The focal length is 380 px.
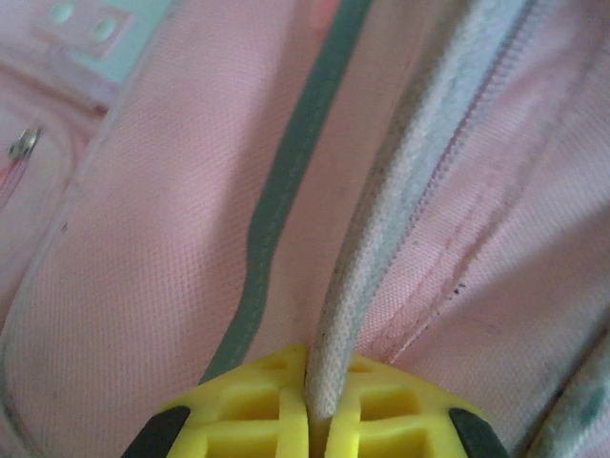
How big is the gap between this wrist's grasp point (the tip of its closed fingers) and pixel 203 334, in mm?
35

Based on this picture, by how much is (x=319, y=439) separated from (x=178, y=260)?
0.237 ft

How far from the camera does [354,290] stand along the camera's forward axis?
0.065 m

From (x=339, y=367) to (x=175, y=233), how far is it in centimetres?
7.5

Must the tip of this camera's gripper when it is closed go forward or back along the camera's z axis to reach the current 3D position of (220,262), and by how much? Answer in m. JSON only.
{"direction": "forward", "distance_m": 0.022}

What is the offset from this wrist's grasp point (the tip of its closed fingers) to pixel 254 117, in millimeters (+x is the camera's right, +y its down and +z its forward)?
(-17, -72, 32)

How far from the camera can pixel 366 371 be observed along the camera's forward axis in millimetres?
78

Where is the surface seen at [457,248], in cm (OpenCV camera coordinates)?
(3.7, 0.4, 9.0)

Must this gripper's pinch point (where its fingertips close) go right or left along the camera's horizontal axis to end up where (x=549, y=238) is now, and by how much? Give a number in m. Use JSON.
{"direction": "right", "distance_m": 0.057}

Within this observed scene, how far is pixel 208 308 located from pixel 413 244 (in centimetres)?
6.2

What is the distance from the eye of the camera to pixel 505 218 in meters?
0.090

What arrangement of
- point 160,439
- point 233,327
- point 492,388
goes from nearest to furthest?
point 160,439, point 492,388, point 233,327

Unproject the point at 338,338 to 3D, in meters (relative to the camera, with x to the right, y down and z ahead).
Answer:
(0.006, 0.019, 0.066)

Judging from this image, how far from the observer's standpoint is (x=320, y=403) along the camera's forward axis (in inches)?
2.63

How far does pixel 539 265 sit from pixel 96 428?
131 mm

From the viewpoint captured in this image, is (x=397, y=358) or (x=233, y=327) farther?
(x=233, y=327)

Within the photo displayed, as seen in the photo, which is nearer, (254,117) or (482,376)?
(482,376)

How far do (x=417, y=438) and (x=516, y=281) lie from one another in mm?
48

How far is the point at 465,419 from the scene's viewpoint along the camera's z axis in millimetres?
62

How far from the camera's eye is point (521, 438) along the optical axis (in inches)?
3.05

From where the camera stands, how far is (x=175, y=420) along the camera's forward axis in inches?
2.39

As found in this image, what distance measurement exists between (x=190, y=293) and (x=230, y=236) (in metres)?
0.021

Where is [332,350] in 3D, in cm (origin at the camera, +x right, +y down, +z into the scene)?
(0.5, 2.1, 6.6)

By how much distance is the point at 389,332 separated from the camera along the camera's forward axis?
90 millimetres

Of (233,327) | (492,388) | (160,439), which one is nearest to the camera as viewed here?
(160,439)

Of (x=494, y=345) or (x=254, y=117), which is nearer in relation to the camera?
(x=494, y=345)

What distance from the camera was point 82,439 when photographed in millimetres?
113
